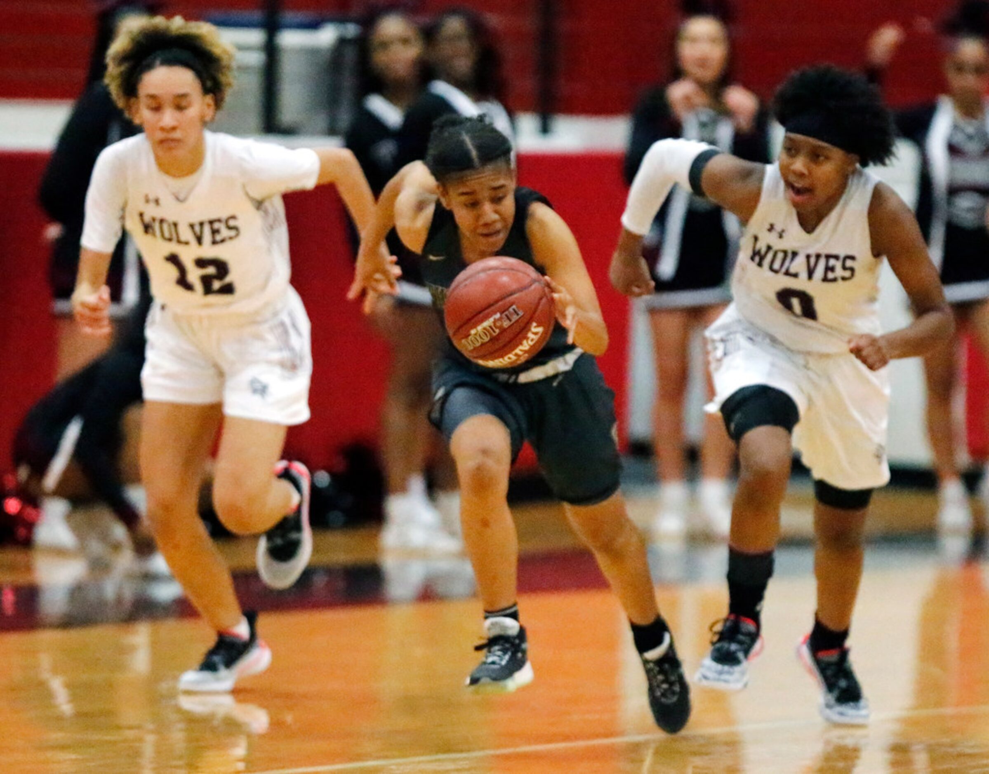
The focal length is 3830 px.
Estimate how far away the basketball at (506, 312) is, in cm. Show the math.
Endpoints: (444, 315), (555, 315)
True size ≈ 29.1 cm
Size in the image = 555 - 444 = 111 px
Distance from the camera = focal length × true size / size in the image = 3830 × 29.1 / 111 = 1004.1 cm
